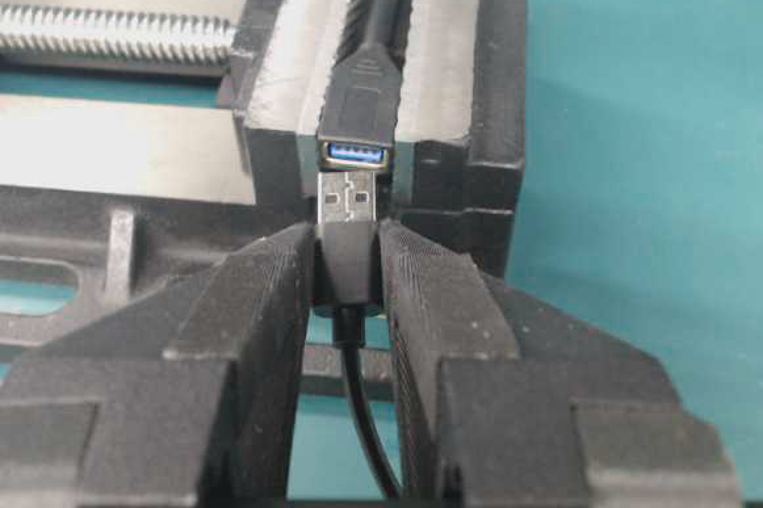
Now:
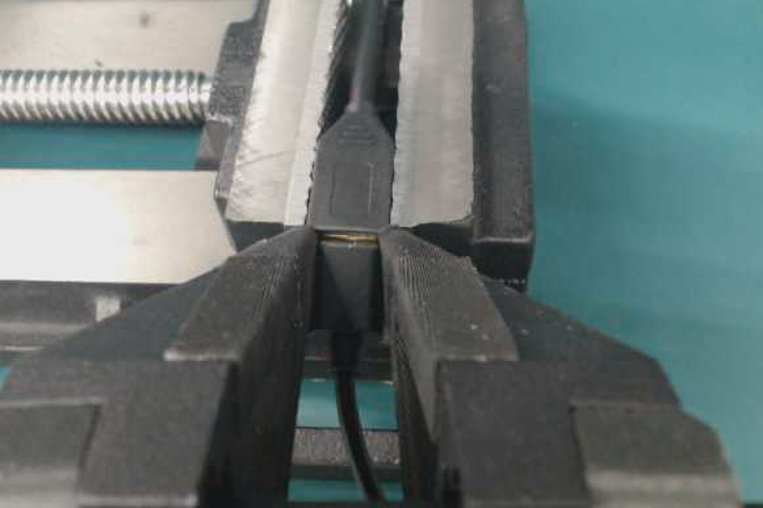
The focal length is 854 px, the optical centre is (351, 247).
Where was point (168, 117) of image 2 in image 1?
[194, 58]
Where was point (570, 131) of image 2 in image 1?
[561, 116]
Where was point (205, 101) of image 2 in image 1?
[229, 44]
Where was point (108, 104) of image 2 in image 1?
[139, 41]
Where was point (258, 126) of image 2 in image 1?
[278, 56]
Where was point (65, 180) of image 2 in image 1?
[91, 108]
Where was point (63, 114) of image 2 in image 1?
[96, 49]
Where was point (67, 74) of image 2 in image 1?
[103, 13]
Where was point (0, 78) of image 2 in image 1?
[41, 12]
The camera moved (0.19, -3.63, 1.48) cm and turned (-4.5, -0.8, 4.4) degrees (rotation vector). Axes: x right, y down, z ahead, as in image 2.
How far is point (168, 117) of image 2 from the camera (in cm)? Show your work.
In image 1: (194, 58)
Lens distortion: small
With the camera's turn undone = (194, 58) rotated by (4.5, 0.8, -4.4) degrees = (186, -1)
Disparity in y = -1 − 117 = -118 px
Pixels from centre = -1 − 247 = -248 px
Depth = (focal length × move down − pixels from centre × move ahead) ÷ disparity = (854 × (-3.63) − (-248) × 1.48) ÷ (-118) = (-3100.02 − (-367.04)) ÷ (-118) = -2732.98 ÷ (-118) = 23.2 cm
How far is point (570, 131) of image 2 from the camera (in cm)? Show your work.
In image 1: (561, 116)
Lens distortion: small
With the camera's turn undone = (561, 116) rotated by (4.5, 0.8, -4.4) degrees = (564, 29)
Disparity in y = 29 − 131 = -102 px
Pixels from centre = 29 − 247 = -218 px
Depth = (focal length × move down − pixels from centre × move ahead) ÷ disparity = (854 × (-3.63) − (-218) × 1.48) ÷ (-102) = (-3100.02 − (-322.64)) ÷ (-102) = -2777.38 ÷ (-102) = 27.2 cm
